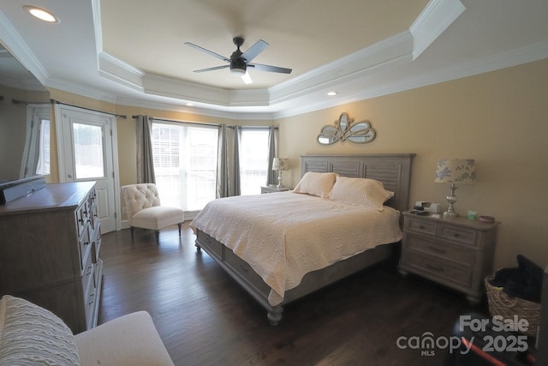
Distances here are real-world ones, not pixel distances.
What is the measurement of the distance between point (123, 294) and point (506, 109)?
4.32m

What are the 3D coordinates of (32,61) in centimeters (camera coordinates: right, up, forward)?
(-276, 139, 261)

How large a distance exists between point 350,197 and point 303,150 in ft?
6.57

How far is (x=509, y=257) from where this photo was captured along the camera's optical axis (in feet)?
7.59

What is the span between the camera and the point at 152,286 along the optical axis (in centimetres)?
249

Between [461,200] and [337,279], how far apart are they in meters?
1.73

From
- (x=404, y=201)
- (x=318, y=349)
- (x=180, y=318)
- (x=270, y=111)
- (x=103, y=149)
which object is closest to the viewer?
(x=318, y=349)

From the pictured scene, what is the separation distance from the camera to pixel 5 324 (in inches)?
28.2

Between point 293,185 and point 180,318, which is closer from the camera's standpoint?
point 180,318

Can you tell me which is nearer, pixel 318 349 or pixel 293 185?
pixel 318 349

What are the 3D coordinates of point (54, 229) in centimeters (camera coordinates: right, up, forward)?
(-124, -26, 128)

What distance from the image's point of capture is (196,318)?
2.03 metres

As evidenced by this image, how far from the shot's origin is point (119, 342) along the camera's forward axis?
42.9 inches

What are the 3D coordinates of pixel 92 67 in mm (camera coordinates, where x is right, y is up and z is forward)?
(-2269, 1448, 2855)

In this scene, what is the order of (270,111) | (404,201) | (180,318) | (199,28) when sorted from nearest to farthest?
(180,318) < (199,28) < (404,201) < (270,111)

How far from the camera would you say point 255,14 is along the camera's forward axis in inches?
87.4

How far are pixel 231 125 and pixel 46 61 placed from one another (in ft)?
10.3

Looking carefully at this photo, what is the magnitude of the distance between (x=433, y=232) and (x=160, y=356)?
105 inches

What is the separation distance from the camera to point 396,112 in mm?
3254

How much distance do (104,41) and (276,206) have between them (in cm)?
287

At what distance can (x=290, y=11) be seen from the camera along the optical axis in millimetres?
2168

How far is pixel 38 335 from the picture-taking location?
73 centimetres
